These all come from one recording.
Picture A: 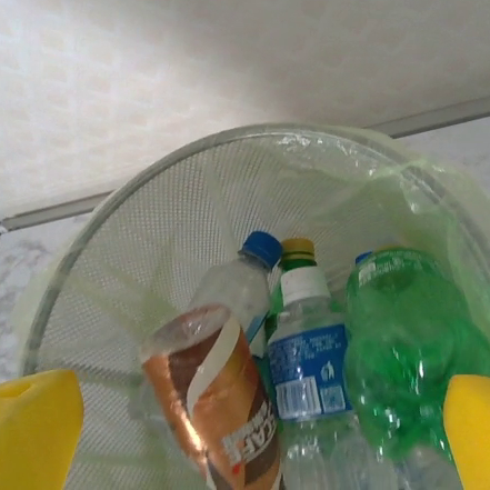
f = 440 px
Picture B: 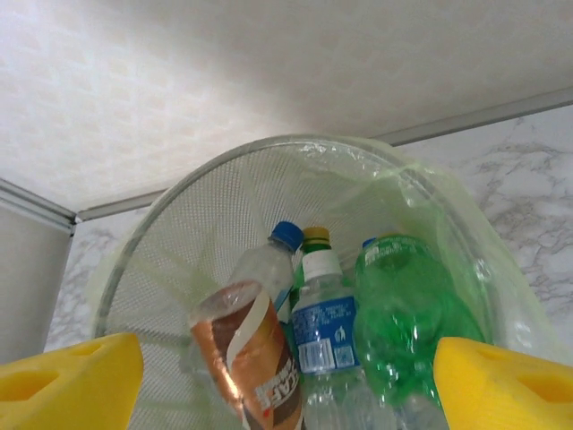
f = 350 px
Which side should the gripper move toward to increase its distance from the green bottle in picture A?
Left.

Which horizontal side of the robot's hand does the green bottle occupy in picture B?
Right.

